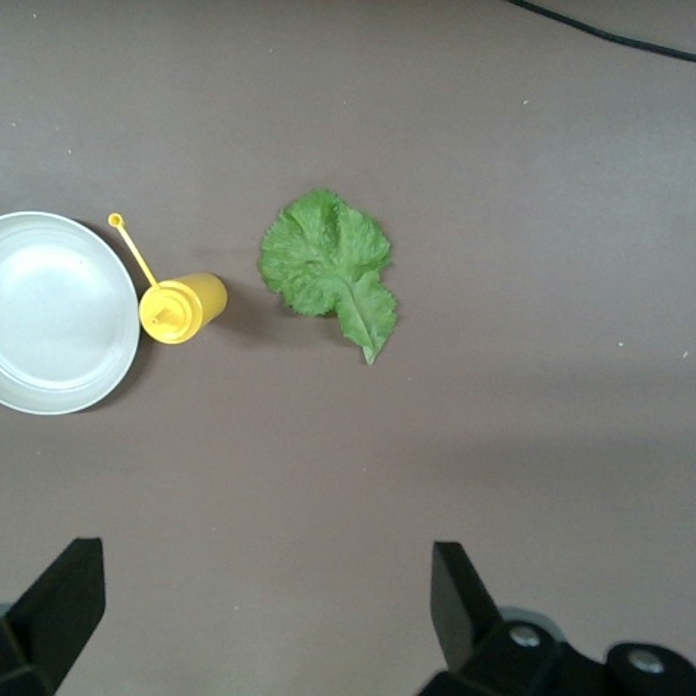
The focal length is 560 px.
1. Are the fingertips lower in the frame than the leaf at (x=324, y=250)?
Yes
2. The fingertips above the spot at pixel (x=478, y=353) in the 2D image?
No
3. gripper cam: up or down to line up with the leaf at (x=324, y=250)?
Up
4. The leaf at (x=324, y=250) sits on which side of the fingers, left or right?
Right
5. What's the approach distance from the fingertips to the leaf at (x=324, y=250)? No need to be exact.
38 centimeters
